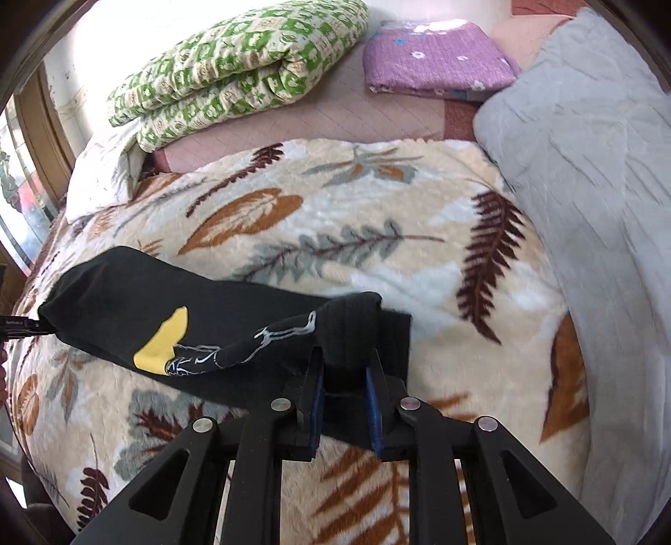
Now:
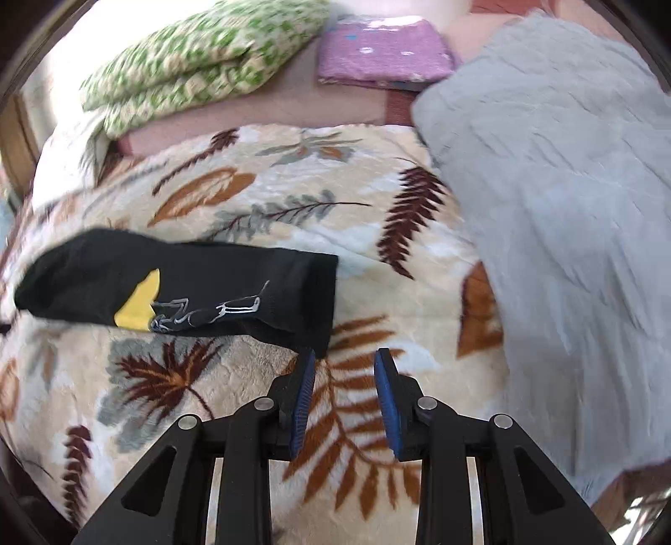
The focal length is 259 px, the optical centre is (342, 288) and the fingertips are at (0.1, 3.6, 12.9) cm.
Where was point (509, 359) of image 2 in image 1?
[594, 439]
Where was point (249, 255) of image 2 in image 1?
[294, 303]
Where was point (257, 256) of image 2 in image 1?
[304, 304]
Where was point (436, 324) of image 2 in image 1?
[523, 402]
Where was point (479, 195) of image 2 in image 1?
[573, 232]
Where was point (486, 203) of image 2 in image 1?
[582, 244]
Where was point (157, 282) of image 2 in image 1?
[183, 323]
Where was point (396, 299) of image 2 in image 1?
[481, 372]
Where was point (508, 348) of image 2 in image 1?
[594, 426]
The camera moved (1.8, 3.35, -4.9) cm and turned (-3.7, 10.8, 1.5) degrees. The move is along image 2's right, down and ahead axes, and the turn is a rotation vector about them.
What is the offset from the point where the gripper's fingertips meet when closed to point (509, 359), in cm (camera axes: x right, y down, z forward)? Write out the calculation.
Match in image 1: (594, 439)
Lens distortion: too large to triangulate
Depth ≈ 16.0 cm
Right of the camera ≈ 12.6 cm
Down from the camera ≈ 5.4 cm
Offset = (right, down, depth) - fingertips = (12.6, 5.4, 16.0) - (0.1, 3.6, 12.9) = (12.5, 1.8, 3.1) cm
Is that point where the fingertips would close? no
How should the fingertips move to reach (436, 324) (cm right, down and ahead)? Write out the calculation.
Match in image 1: (523, 402)
Lens distortion: too large to triangulate
Depth ≈ 20.0 cm
Right of the camera ≈ 7.7 cm
Down from the camera ≈ 3.0 cm
Offset = (right, down, depth) - fingertips = (7.7, 3.0, 20.0) - (0.1, 3.6, 12.9) = (7.6, -0.6, 7.1) cm
Is that point where the fingertips would close? no
